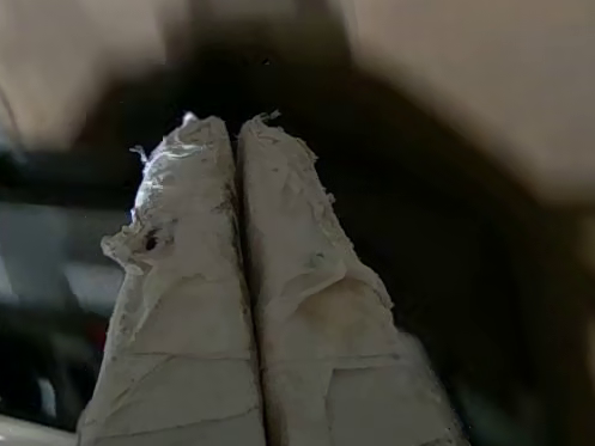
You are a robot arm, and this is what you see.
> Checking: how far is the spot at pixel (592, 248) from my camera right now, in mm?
Roughly 671 mm.
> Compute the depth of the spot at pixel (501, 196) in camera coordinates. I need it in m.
Roughly 0.666 m.
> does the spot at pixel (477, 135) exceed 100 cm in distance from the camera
No.
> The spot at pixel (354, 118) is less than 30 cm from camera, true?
No.
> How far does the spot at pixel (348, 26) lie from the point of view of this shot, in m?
Roughly 0.607 m.
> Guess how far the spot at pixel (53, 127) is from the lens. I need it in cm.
Roughly 78.4 cm.
